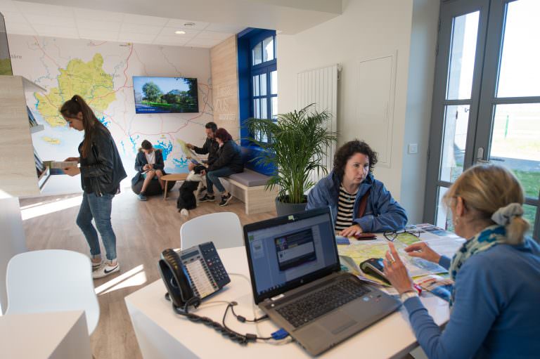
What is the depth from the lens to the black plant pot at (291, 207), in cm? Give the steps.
Edge pixels: (275, 206), (307, 202)
Actual span parallel to the image plane: about 37.8 cm
Apparent span = sqrt((307 - 275)^2 + (206 - 202)^2) = 32 px
Focal length: about 330 px
Distance from the camera = focal length * actual span / apparent span = 330 * 37.8 / 32 = 389.8 cm
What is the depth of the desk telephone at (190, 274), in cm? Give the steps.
Edge pixels: (164, 283), (222, 261)
Actual span parallel to the image plane: about 25.2 cm
Apparent span = sqrt((222 - 164)^2 + (283 - 261)^2) = 62 px
Distance from the camera = focal length * actual span / apparent span = 330 * 25.2 / 62 = 134.1 cm
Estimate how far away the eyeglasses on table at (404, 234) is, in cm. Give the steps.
Edge pixels: (382, 235), (419, 235)
Actual span parallel to the image plane: about 21.8 cm
Apparent span = 419 - 382 = 37 px
Distance from the camera = focal length * actual span / apparent span = 330 * 21.8 / 37 = 194.4 cm
